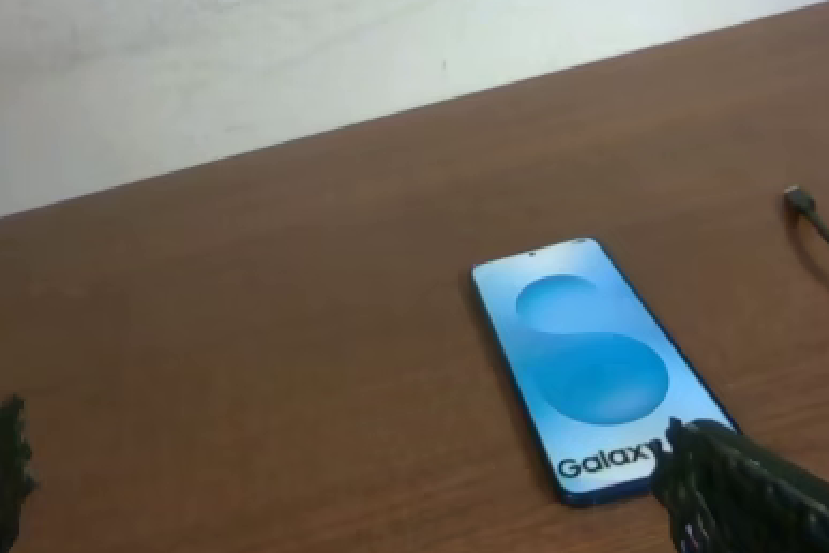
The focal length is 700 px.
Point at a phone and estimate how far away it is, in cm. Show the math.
Location: (605, 378)
Edge pixels: (521, 394), (668, 335)
Apparent size = √((668 − 521)² + (394 − 335)²) = 158 px
Real size ≈ 7.4 cm
Depth = focal length × real size ÷ apparent size = 700 × 7.4 ÷ 158 = 32.8 cm
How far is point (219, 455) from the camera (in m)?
0.333
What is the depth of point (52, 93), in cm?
58.9
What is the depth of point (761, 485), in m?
0.077
